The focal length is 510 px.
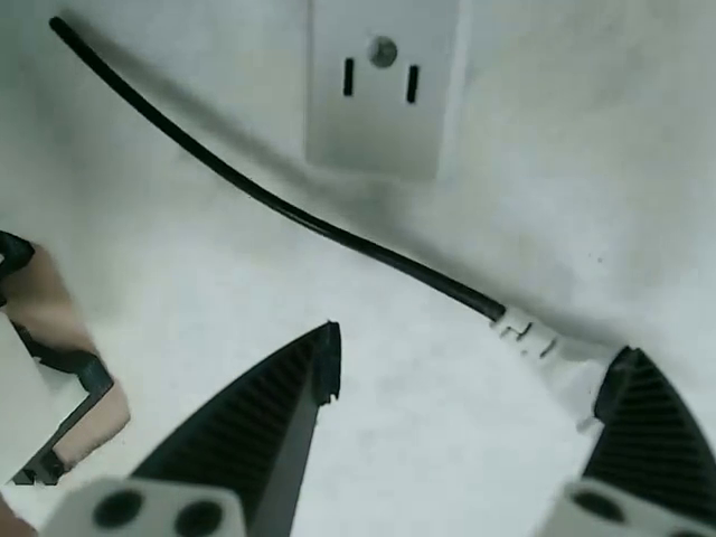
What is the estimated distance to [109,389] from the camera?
0.173 metres

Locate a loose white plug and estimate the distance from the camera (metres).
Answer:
(535, 337), 0.142 metres

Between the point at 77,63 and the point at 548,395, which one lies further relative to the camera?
the point at 548,395

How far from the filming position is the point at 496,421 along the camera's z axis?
15.8 centimetres

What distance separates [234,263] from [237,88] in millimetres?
48

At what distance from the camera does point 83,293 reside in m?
0.155

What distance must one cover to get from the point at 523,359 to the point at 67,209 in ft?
0.442

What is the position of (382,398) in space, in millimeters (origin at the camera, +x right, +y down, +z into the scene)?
(10, 43, 159)

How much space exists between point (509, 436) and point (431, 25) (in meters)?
0.122

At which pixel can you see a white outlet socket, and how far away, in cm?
(380, 84), 11.6 cm

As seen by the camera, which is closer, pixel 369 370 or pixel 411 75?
pixel 411 75

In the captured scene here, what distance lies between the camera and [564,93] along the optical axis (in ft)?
0.368

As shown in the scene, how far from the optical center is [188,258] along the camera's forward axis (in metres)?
0.144

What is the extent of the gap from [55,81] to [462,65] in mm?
97

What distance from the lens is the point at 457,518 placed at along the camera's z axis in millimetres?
180

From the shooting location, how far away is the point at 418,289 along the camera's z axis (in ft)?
0.456

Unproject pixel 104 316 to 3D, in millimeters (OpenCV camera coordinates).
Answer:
(-76, 17, 158)

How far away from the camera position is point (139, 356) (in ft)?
0.539

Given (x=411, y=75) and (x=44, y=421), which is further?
(x=44, y=421)
